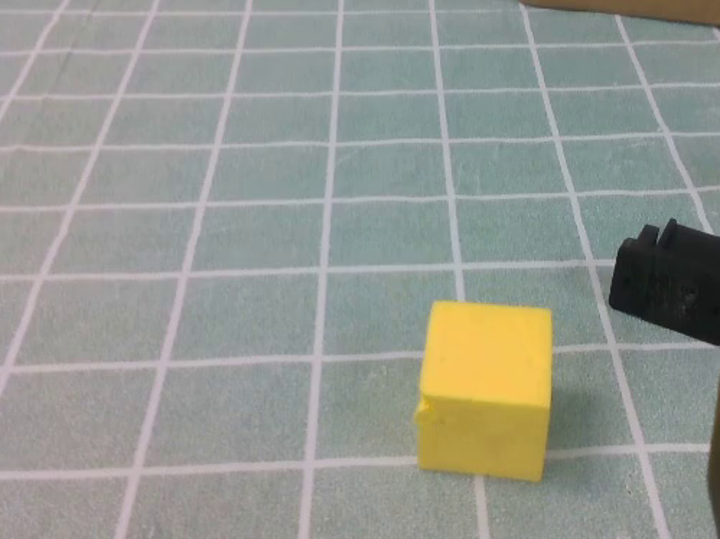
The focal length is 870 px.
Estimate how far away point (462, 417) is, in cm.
23.3
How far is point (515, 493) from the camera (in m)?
0.246
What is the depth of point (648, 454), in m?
0.256
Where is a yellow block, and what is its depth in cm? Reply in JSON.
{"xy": [484, 407], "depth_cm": 22.9}
